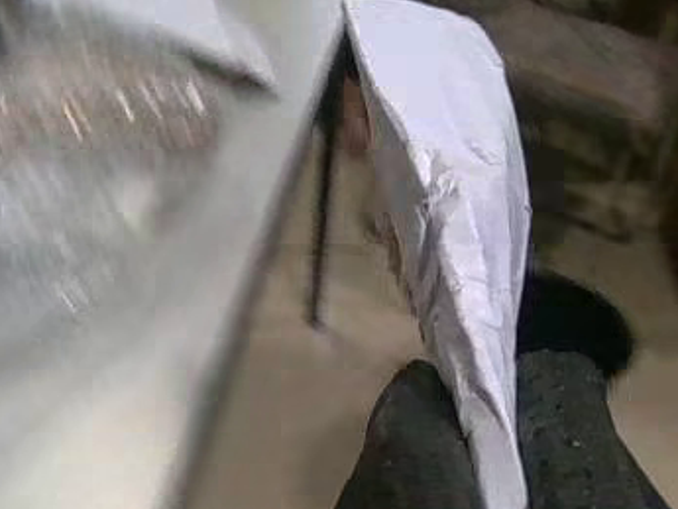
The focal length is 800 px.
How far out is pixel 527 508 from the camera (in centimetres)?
6.5

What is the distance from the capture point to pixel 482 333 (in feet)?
0.252

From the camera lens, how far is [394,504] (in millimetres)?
65

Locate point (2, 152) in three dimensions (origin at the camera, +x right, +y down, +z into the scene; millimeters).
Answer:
(-91, -27, 233)

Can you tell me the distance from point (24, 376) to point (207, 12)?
8.49 inches

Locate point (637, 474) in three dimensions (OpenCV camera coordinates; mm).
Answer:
(27, 20, 68)

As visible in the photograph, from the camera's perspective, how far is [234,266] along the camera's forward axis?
0.266 metres

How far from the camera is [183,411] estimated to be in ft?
0.695

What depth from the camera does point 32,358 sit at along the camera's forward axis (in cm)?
22.0

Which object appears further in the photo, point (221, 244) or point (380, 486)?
point (221, 244)

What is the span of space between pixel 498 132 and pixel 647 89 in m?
1.177

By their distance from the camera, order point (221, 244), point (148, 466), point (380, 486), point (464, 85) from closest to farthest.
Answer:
point (380, 486), point (464, 85), point (148, 466), point (221, 244)

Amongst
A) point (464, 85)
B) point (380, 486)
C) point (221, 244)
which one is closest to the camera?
point (380, 486)

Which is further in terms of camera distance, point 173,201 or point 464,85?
point 173,201

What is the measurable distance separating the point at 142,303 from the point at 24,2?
0.109 metres

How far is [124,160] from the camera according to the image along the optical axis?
0.824ft

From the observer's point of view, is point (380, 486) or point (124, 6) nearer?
point (380, 486)

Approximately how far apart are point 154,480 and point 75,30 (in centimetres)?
16.2

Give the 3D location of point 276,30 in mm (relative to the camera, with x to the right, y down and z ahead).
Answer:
(-32, -117, 443)

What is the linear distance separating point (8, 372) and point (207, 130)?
0.362 ft

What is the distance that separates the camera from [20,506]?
18.3cm

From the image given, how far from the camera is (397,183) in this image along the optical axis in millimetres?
97

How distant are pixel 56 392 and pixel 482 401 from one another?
16.5cm
